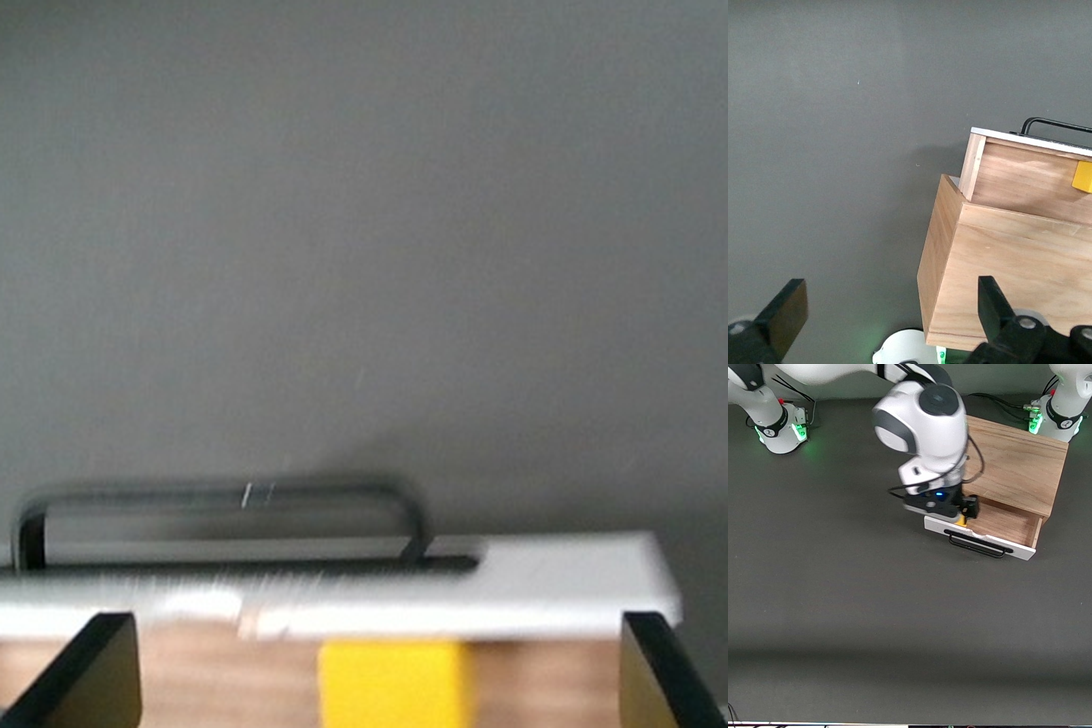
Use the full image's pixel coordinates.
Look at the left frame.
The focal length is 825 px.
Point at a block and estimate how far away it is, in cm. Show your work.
Location: (370, 701)
Edges: (319, 710), (472, 710)
Apparent size = 472 - 319 = 153 px
Physical size ~ 5.6 cm
Depth = focal length * physical size / apparent size = 825 * 5.6 / 153 = 30.2 cm
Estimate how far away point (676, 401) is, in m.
0.421
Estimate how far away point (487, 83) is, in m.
0.426
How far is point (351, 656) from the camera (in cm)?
29.5
